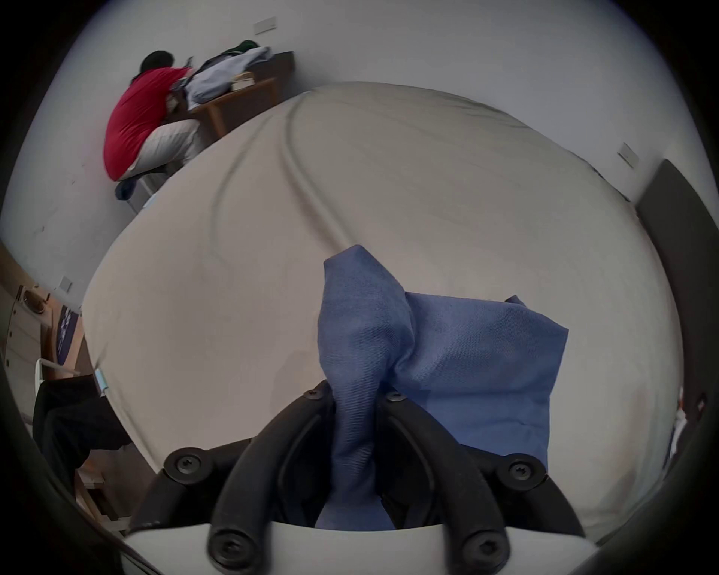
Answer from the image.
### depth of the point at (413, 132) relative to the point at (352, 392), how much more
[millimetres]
Subtracting the depth of the point at (352, 392) from that of the point at (413, 132) gives 315 mm.

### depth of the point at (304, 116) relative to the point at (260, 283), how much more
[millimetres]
Subtracting the depth of the point at (260, 283) from that of the point at (304, 116) gives 252 mm.

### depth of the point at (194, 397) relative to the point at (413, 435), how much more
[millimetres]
Subtracting the depth of the point at (413, 435) from that of the point at (194, 397) gives 96 mm.

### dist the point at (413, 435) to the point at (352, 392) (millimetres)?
A string stretched from the point at (413, 435) to the point at (352, 392) would measure 36 mm.

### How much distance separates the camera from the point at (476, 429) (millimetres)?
As far as I can tell, the point at (476, 429) is 121 mm from the camera.

